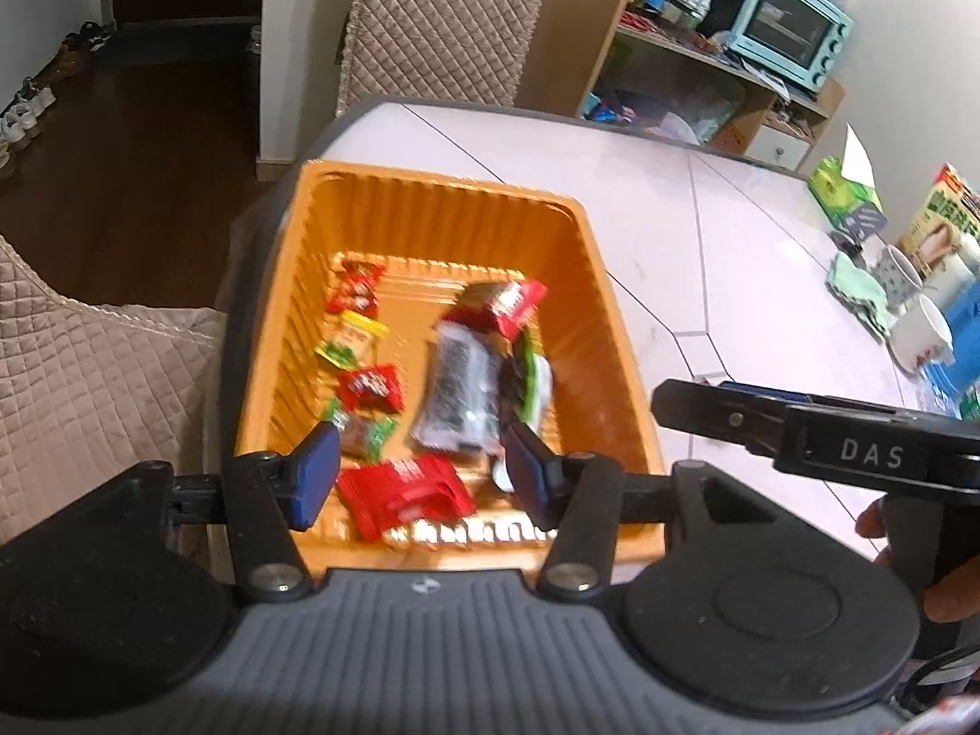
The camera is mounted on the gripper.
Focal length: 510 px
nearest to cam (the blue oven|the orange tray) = The orange tray
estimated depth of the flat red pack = 0.25 meters
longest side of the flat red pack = 0.06 meters
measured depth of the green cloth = 0.50 meters
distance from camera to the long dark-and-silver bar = 0.30 meters
